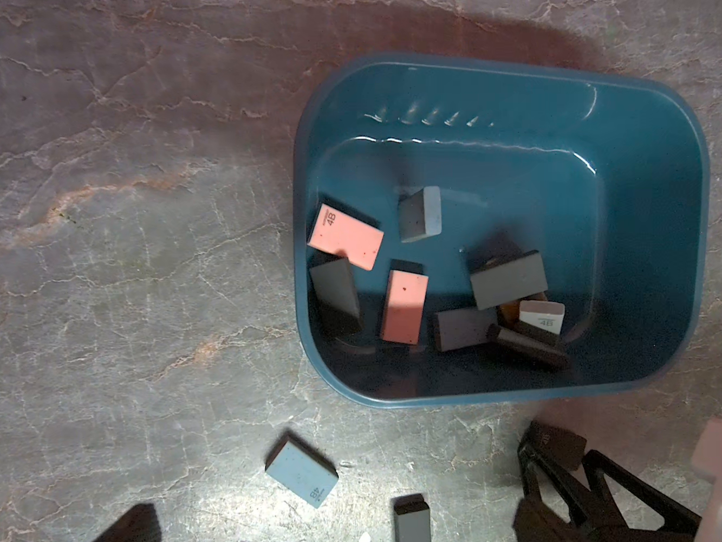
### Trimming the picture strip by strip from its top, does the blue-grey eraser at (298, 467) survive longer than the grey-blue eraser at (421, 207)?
yes

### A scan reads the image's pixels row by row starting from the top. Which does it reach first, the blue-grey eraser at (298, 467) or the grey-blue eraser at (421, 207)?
the grey-blue eraser

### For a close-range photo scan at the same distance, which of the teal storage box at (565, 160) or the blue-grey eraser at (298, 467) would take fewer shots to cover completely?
the blue-grey eraser

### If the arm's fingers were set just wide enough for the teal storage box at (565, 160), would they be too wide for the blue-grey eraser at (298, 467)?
yes

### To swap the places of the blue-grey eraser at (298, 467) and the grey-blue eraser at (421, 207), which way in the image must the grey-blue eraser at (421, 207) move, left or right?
left

